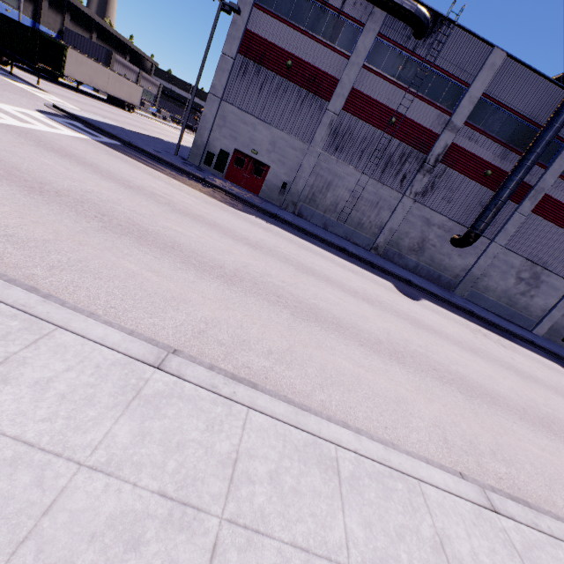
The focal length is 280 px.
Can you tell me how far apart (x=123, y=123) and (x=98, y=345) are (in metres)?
30.5

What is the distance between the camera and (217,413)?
3.32m

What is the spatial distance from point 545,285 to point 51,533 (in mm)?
31449

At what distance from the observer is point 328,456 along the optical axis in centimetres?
350

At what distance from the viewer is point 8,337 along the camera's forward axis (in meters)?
2.99

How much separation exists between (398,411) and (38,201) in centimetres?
897

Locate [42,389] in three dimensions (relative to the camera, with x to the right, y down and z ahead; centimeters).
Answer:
(-229, 102, 270)

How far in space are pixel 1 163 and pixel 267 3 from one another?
1963 centimetres

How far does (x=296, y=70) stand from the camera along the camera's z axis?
63.3 feet

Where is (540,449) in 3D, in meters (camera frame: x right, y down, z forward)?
(6.18, 4.01, 6.74)

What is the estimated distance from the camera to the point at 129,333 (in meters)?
4.07

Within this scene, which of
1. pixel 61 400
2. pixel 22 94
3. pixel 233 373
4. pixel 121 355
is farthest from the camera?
pixel 22 94

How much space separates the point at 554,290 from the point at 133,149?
33154 millimetres

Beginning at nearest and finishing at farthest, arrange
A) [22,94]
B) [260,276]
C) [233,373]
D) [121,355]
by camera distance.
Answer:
[121,355], [233,373], [260,276], [22,94]

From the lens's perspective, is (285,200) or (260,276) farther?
(285,200)

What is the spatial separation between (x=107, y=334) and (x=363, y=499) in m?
3.63

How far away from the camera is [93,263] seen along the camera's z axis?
17.3 ft

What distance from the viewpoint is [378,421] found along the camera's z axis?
16.2 ft

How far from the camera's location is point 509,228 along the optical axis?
21594 mm

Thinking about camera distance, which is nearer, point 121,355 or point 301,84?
point 121,355

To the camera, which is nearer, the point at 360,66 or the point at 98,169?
the point at 98,169

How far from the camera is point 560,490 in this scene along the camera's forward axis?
562 centimetres

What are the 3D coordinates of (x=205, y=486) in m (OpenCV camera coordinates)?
(-0.70, 1.88, 2.59)
